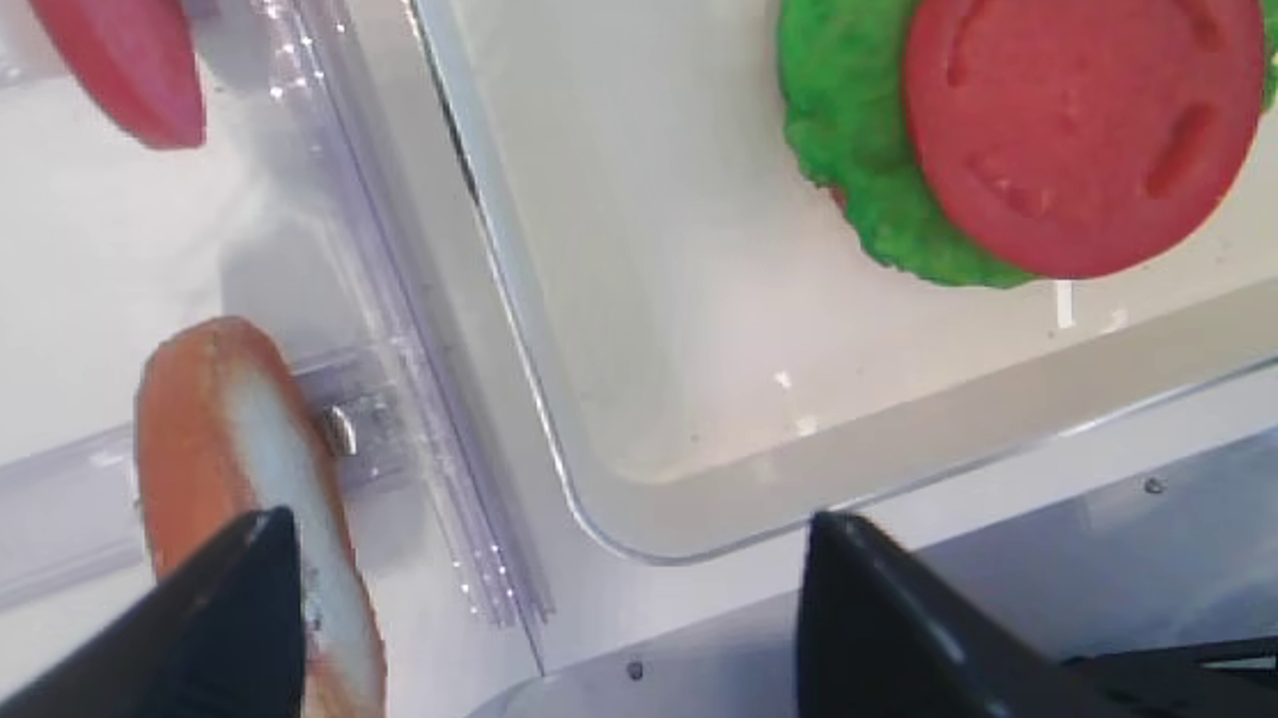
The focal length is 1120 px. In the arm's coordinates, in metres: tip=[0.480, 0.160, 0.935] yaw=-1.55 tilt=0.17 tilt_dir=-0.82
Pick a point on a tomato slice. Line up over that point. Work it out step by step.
Tomato slice: at (1081, 81)
Spot straight below the gripper: (460, 252)
Gap right in the picture ≈ 0.130 m
Gap up in the picture ≈ 0.040 m
Picture right, in the arm's axes = (cos(yaw), sin(yaw)) = (cos(-1.55), sin(-1.55)) = (0.021, -1.000)
Picture up, in the arm's axes = (-sin(yaw), cos(yaw)) = (1.000, 0.021)
Move = gap right × picture right + gap up × picture up = 0.130 × (0.021, -1.000) + 0.040 × (1.000, 0.021) = (0.043, -0.129) m
Target = tip + move = (0.480, 0.160) + (0.043, -0.129) = (0.523, 0.031) m
Length of the move = √(0.043² + (-0.129)²) = 0.136 m
Lined up to begin with (within 0.02 m)? 0.136 ≥ 0.02, so no
